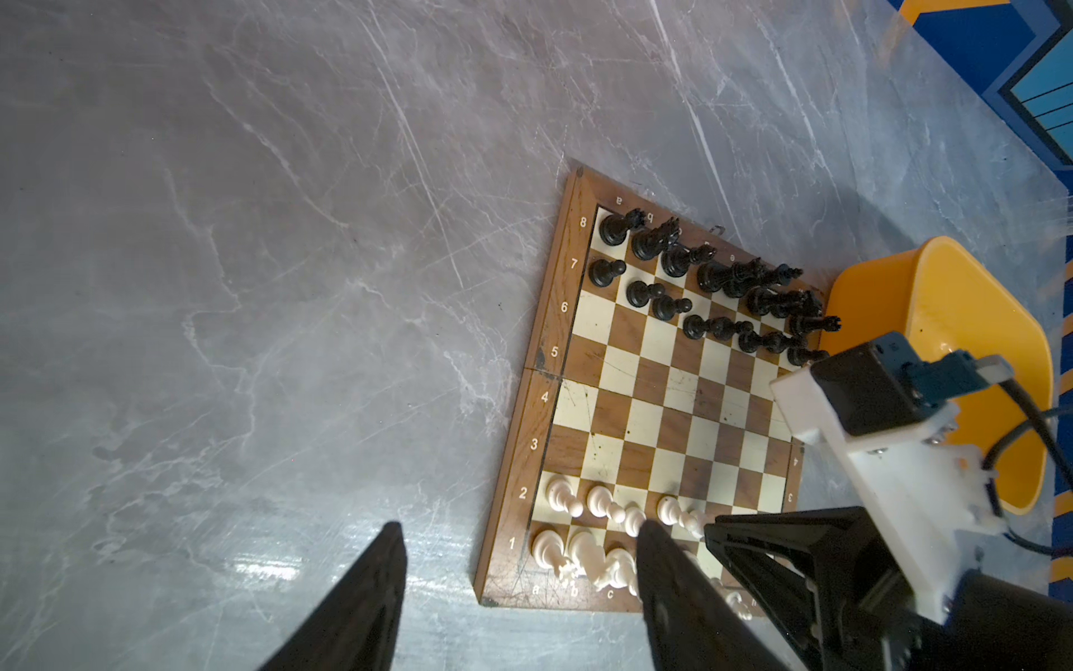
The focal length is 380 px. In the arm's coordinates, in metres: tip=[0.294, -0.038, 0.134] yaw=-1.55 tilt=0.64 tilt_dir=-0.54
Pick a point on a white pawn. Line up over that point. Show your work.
White pawn: pixel (601, 504)
Spot straight below the gripper: (436, 440)
Error right in the picture ≈ 0.090 m
Error up in the picture ≈ -0.037 m
Picture right, in the arm's axes = (cos(yaw), sin(yaw)) = (cos(-1.55), sin(-1.55)) = (0.021, -1.000)
Picture up, in the arm's axes = (-sin(yaw), cos(yaw)) = (1.000, 0.021)
Move = error right × picture right + error up × picture up = 0.090 × (0.021, -1.000) + (-0.037) × (1.000, 0.021) = (-0.035, -0.091) m
New position = tip + move = (0.294, -0.038) + (-0.035, -0.091) = (0.259, -0.129) m
Distance to move = √((-0.035)² + (-0.091)²) = 0.097 m
Lined up to begin with (within 0.02 m)? 0.097 ≥ 0.02, so no
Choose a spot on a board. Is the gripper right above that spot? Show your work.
Board: pixel (646, 413)
Spot straight below the gripper: (436, 440)
Error right in the picture ≈ 0.129 m
Error up in the picture ≈ 0.008 m
Picture right, in the arm's axes = (cos(yaw), sin(yaw)) = (cos(-1.55), sin(-1.55)) = (0.021, -1.000)
Picture up, in the arm's axes = (-sin(yaw), cos(yaw)) = (1.000, 0.021)
Move = error right × picture right + error up × picture up = 0.129 × (0.021, -1.000) + 0.008 × (1.000, 0.021) = (0.011, -0.129) m
New position = tip + move = (0.294, -0.038) + (0.011, -0.129) = (0.305, -0.167) m
Distance to move = √(0.011² + (-0.129)²) = 0.129 m
Lined up (within 0.02 m)? 0.129 ≥ 0.02, so no
